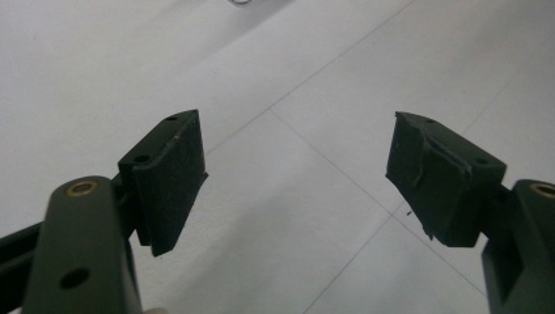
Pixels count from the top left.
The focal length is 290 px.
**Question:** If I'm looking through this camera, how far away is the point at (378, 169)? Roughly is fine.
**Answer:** The point at (378, 169) lies at roughly 15 cm from the camera.

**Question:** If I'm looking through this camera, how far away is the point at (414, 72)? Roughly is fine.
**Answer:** The point at (414, 72) lies at roughly 19 cm from the camera.

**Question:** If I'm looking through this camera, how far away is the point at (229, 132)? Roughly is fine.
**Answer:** The point at (229, 132) lies at roughly 17 cm from the camera.

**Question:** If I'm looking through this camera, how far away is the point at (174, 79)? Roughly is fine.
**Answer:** The point at (174, 79) lies at roughly 19 cm from the camera.

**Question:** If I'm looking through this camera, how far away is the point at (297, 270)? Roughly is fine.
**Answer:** The point at (297, 270) lies at roughly 13 cm from the camera.

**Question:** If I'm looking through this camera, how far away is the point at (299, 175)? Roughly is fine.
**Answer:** The point at (299, 175) lies at roughly 15 cm from the camera.

